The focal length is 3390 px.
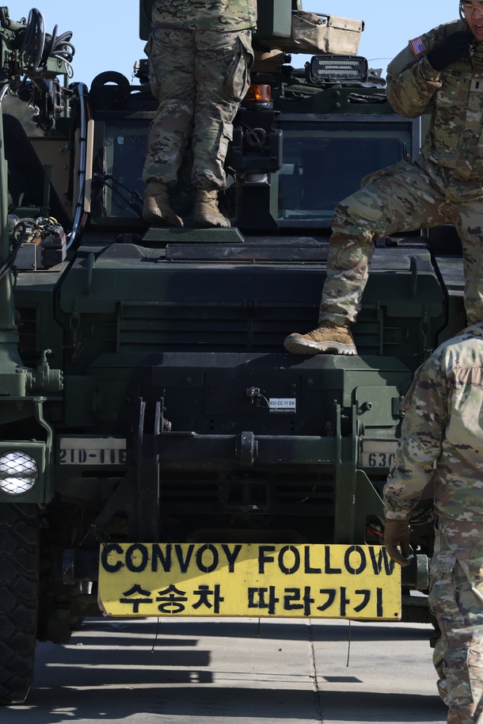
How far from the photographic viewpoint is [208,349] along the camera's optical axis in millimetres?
13885

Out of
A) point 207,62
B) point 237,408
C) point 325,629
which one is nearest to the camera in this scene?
point 237,408

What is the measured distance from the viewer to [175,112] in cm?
1612

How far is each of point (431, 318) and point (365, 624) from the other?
6764 mm

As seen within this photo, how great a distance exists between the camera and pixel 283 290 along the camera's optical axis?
14.2 meters

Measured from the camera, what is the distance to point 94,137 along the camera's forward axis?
1669cm

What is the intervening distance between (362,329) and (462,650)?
376 cm

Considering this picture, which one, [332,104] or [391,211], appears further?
[332,104]

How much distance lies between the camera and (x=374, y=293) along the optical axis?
1416 centimetres

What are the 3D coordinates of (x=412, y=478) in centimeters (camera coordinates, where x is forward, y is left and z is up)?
(1076, -54, -37)

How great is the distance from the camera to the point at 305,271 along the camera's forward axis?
1436 centimetres

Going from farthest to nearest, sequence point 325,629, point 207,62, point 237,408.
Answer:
point 325,629
point 207,62
point 237,408

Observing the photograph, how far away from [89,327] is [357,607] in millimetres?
1762

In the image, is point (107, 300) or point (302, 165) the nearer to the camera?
point (107, 300)

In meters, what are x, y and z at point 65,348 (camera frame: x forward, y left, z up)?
(13.88, 0.72, 0.06)

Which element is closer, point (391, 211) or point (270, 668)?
point (391, 211)

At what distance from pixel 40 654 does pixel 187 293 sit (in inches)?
155

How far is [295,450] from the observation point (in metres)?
13.2

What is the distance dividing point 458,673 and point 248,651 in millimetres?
7757

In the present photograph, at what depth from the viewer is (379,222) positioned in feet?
46.1

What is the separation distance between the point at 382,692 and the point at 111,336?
2555 mm

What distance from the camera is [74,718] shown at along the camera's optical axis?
13803 mm

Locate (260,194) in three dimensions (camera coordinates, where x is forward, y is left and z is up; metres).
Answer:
(16.38, -0.09, 0.81)
